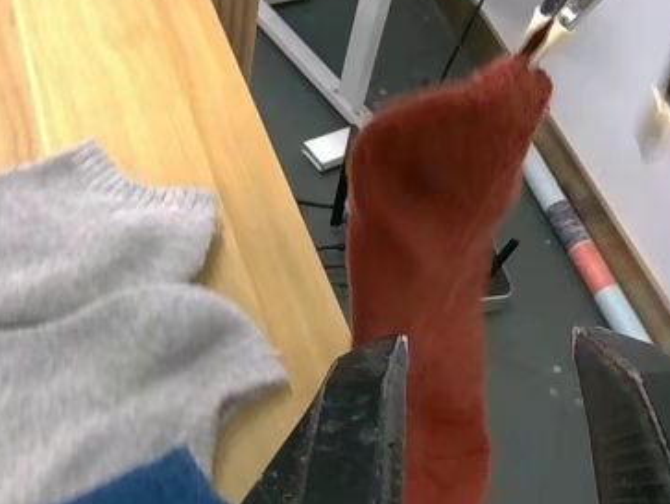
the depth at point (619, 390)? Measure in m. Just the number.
0.078
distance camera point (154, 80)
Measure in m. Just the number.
0.388
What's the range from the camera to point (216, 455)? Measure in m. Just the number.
0.259
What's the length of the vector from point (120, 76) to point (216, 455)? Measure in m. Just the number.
0.215
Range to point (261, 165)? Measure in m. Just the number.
0.363
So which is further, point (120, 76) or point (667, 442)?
point (120, 76)
